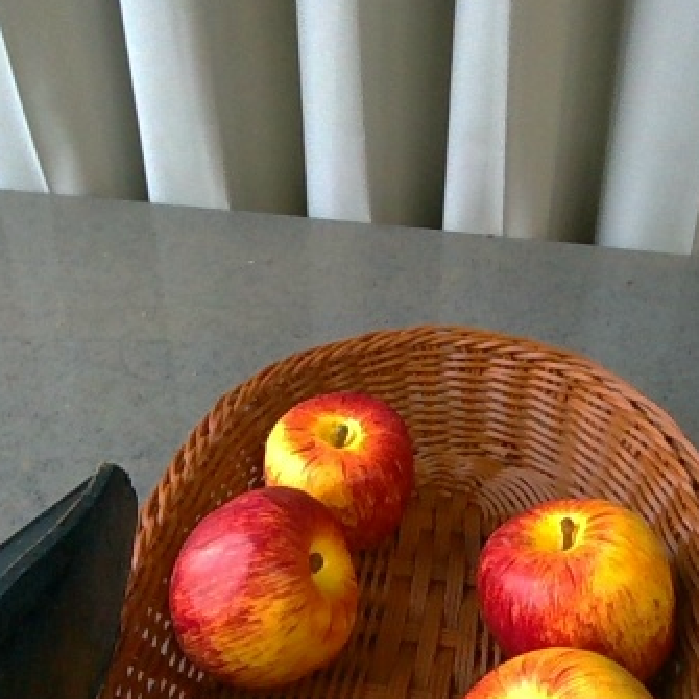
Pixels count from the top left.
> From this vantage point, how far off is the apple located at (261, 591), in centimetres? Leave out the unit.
29.1
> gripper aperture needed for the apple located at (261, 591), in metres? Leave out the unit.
0.069
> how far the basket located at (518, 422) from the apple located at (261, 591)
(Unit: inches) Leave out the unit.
7.7
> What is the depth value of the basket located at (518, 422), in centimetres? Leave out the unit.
44.4
